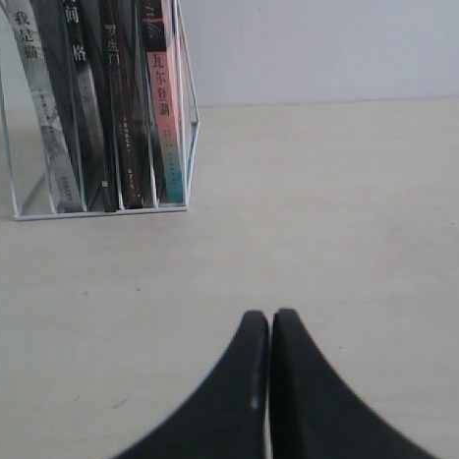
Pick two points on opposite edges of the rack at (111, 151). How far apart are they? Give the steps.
Actual span ≈ 25.9 cm
Edge pixels: (1, 111), (196, 98)
Span in the image = √((196 − 1)² + (111 − 98)²) = 195 px
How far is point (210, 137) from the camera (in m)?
0.59
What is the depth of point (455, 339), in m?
0.33
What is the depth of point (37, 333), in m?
0.34
